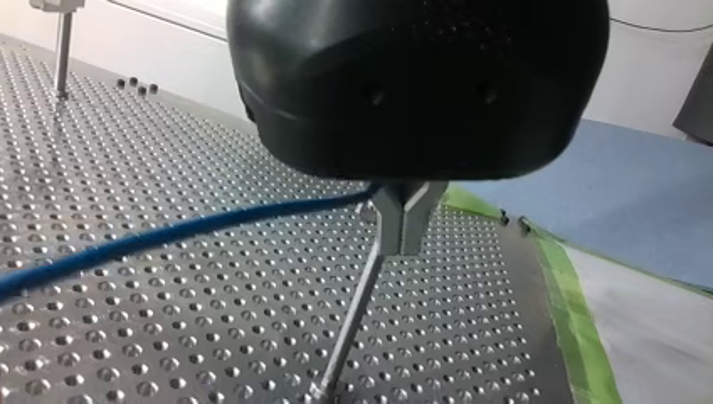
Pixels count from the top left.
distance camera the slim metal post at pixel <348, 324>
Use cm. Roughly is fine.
26
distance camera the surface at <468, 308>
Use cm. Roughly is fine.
42
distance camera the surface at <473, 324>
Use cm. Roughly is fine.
39
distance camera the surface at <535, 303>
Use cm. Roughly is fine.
46
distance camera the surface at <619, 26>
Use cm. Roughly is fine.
118
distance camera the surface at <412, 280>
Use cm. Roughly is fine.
43
